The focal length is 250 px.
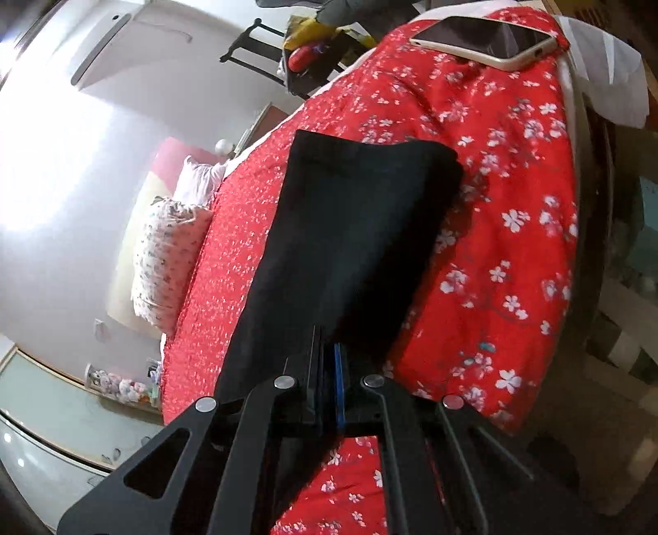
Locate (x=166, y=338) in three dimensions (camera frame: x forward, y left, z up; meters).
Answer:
(1.439, 1.118, -0.485)

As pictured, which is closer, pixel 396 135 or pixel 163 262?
pixel 396 135

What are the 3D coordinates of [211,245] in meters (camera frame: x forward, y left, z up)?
(0.857, 0.431, 0.080)

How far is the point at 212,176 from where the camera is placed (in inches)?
60.50

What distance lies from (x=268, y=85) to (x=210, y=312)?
2.09 m

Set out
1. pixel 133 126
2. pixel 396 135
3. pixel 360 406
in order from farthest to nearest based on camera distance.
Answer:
pixel 133 126 → pixel 396 135 → pixel 360 406

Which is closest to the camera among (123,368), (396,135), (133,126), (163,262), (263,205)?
(396,135)

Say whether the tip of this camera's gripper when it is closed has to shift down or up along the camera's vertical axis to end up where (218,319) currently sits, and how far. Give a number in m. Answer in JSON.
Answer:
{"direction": "down", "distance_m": 0.063}

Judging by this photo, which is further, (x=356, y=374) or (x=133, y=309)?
(x=133, y=309)

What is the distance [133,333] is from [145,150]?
154.0cm

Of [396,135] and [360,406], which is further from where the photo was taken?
[396,135]

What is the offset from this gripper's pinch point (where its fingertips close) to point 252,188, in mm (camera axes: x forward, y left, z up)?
(455, 191, 230)

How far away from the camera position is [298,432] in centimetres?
6.0

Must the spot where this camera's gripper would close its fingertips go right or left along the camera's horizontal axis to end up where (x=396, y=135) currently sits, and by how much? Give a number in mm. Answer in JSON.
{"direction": "right", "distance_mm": 49}

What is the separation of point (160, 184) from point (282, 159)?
1.73 meters

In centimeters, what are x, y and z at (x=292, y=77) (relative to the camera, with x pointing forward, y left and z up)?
(120.2, 22.2, 113.5)

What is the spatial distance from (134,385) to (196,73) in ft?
9.27

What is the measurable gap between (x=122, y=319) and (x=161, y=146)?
145.8 cm

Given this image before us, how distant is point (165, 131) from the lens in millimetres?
1525

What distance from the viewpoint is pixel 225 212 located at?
0.86m

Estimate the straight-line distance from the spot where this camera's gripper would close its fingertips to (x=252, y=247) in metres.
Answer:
0.30

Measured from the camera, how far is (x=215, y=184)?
5.061 ft

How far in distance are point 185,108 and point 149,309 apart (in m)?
1.61

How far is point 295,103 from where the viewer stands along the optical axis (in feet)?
6.10

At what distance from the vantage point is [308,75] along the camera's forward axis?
46.54 inches

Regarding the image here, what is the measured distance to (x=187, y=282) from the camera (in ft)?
3.88

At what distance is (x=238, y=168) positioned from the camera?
3.672 ft
